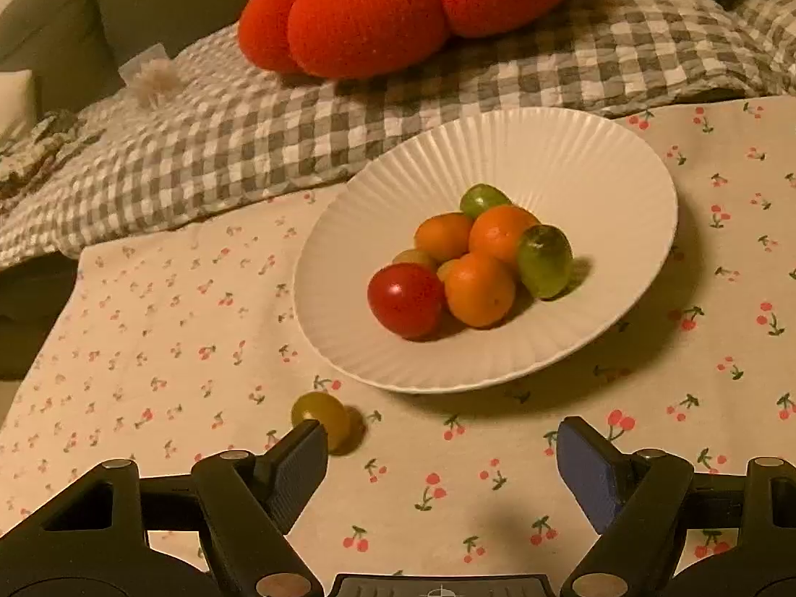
Which of the image's two halves, right or left, should you print if you want the part of the white plate at (577, 170) in the print?
1) left
2) right
2)
If this image were rotated 180 degrees, on which side of the green fruit at (544, 258) would the tomato at (404, 293) be, right or left?
1) left
2) right
2)
If the tomato at (404, 293) and the green fruit at (544, 258) swapped places, on which side of the green fruit at (544, 258) would the tomato at (404, 293) then be in the image, left or right?
1) right
2) left
1)
